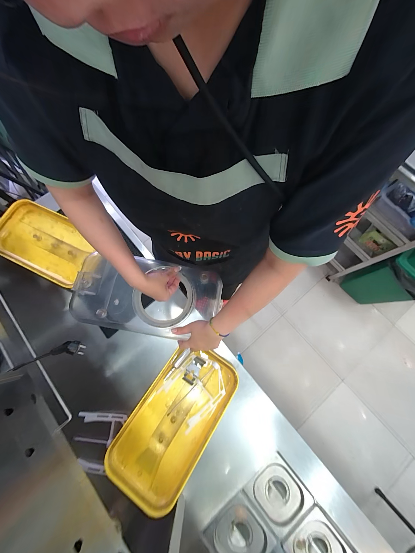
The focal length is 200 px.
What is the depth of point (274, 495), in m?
0.613
